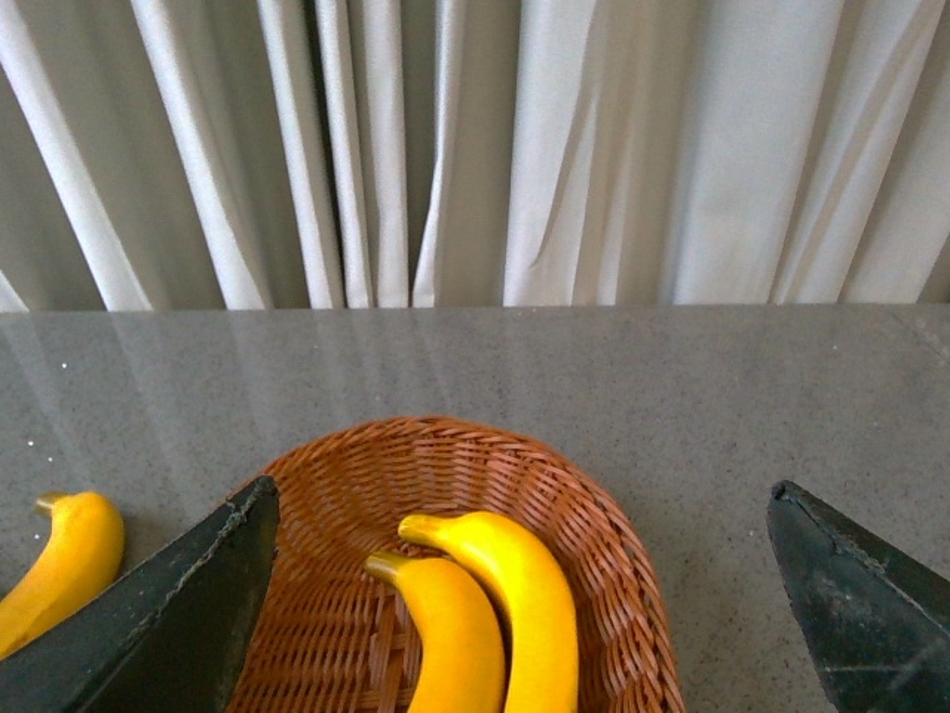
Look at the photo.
Q: Is it false that the banana near (77,563) sits right of the photo's centre?
A: yes
Q: If this image were spun half a turn, would the gripper appear left of the banana near (77,563)?
A: yes
